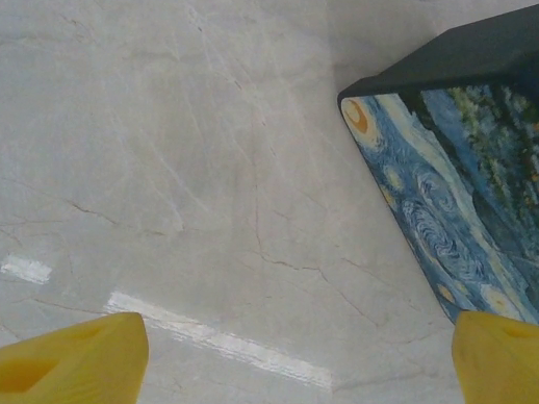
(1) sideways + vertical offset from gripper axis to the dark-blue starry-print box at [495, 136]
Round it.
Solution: 6 centimeters to the right, 3 centimeters up
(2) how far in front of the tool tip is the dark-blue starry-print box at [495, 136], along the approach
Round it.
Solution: 6 centimeters
